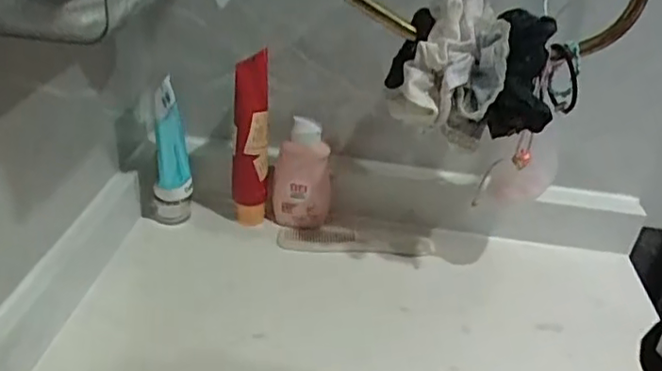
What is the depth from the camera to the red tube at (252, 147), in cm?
56.5
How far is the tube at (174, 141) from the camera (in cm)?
56.1
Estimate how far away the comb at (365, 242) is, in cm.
58.4
